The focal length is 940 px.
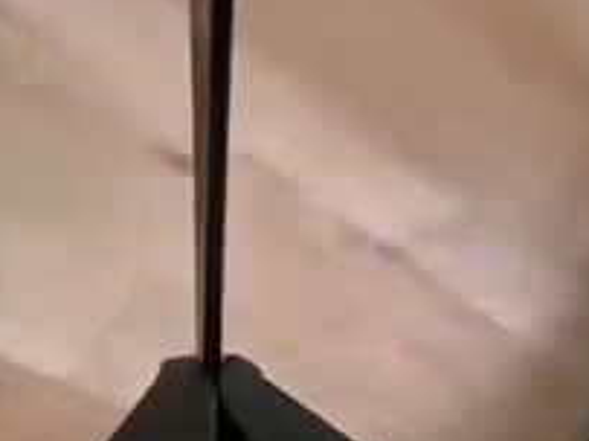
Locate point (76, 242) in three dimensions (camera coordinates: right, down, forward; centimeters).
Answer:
(-3.2, 0.3, 13.7)

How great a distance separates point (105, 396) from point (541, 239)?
0.080 meters

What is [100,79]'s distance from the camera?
0.424 feet

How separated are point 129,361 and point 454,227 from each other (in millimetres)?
59

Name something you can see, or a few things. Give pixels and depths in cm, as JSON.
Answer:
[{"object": "thin black utensil", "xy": [207, 59], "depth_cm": 13.3}]

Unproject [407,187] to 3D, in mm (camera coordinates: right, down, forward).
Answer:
(18, -5, 157)

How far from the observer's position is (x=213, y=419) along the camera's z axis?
8.7cm

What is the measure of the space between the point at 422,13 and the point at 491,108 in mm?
22

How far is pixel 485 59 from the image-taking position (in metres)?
0.154

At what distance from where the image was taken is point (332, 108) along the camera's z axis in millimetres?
146

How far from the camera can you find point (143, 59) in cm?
13.1

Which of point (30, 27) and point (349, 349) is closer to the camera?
point (30, 27)

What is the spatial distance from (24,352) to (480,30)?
0.086 meters

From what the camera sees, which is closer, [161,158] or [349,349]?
[161,158]

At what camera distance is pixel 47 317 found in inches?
5.54

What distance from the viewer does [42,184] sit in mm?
132

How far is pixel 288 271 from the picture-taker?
6.09 inches
